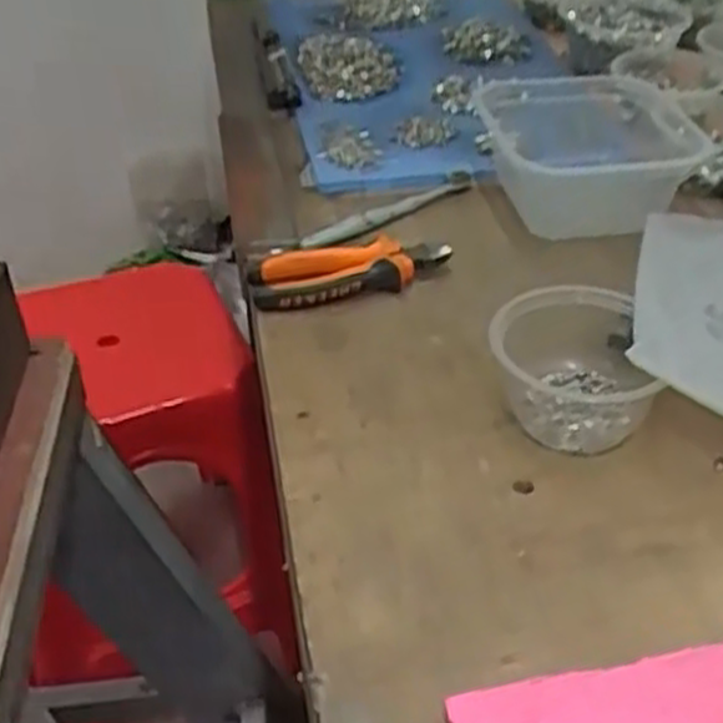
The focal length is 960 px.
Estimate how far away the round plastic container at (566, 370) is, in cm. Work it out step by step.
Opposite edges: (500, 383), (665, 384)
Physical size ≈ 10.4 cm
Size in pixels = √((665 - 500)² + (384 - 383)²) = 165 px
Depth = focal length × physical size / size in pixels = 960 × 10.4 / 165 = 60.5 cm
